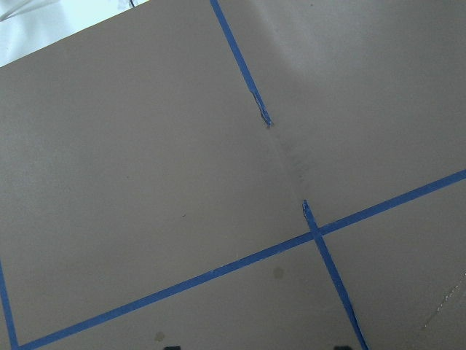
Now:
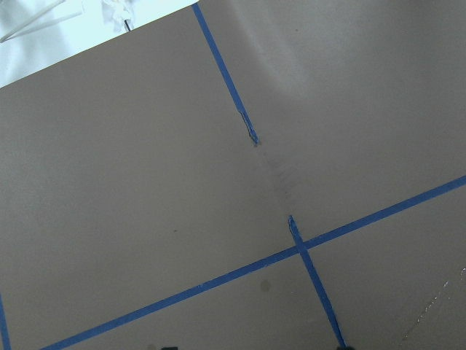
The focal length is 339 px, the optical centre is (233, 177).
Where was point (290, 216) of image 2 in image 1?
[304, 200]
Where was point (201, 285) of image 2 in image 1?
[211, 272]
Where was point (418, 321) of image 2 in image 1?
[438, 310]
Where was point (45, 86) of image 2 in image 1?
[47, 65]
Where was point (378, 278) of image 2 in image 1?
[397, 266]
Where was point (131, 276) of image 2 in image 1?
[138, 262]
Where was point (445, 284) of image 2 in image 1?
out of view
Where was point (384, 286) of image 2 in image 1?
[403, 274]
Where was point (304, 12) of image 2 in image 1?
out of view
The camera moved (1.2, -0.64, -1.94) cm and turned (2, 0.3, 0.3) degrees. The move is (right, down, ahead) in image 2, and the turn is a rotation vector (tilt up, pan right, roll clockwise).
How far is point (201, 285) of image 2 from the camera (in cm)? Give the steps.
Match in image 1: (211, 272)
Lens distortion: small
With the camera's turn undone = (211, 272) rotated by (-2, -0.3, -0.3) degrees = (210, 285)
Parallax in x = 210 - 201 = 9 px, too small to triangulate
Depth ≈ 42.7 cm
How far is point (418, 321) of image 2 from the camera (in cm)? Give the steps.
Match in image 1: (438, 310)
Lens distortion: small
With the camera's turn undone = (438, 310) rotated by (-2, -0.3, -0.3) degrees = (439, 322)
Parallax in x = 439 - 418 = 21 px
Pixels from centre = 439 - 233 = 206 px
Depth = (focal length × move right - pixels from centre × move ahead) / parallax = (339 × 1.2 - 206 × (-1.94)) / 21 = (406.8 - (-399.64)) / 21 = 806.44 / 21 = 38.4 cm
